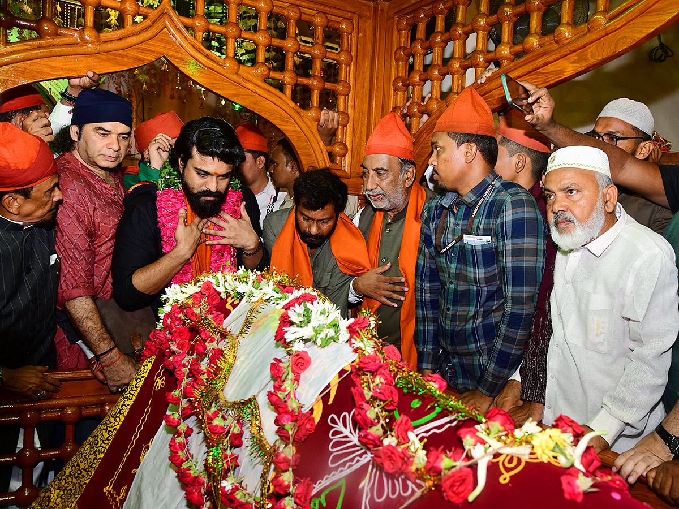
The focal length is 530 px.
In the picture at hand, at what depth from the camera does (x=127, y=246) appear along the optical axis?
273 centimetres

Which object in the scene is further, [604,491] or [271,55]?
[271,55]

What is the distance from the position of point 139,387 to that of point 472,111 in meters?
2.06

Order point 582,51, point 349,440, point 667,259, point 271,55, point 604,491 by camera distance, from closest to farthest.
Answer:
point 604,491 < point 349,440 < point 667,259 < point 582,51 < point 271,55

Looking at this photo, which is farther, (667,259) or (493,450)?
(667,259)

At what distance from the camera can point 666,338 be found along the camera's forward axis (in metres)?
1.88

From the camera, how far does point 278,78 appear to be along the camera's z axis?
10.8 ft

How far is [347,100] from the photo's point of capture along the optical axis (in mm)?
3611

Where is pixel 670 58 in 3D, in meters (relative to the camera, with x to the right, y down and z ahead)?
(2.99, -1.77, 4.82)

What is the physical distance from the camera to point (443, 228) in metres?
2.69

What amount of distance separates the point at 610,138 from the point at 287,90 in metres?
1.88

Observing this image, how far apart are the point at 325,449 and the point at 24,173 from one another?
2.00 metres

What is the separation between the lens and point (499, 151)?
298 cm

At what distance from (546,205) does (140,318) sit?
2.20 meters

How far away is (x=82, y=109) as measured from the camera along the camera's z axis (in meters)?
2.94

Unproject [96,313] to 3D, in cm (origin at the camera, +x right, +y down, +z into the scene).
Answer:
(-125, 30, 274)

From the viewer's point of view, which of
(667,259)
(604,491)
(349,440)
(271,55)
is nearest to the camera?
(604,491)

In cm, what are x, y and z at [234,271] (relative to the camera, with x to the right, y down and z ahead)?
(-48, 8, 245)

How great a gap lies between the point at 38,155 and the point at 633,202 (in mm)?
2848

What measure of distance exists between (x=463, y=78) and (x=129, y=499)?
9.13ft

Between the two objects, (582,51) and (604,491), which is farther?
(582,51)

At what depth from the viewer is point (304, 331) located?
4.91 feet

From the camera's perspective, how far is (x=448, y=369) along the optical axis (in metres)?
2.66
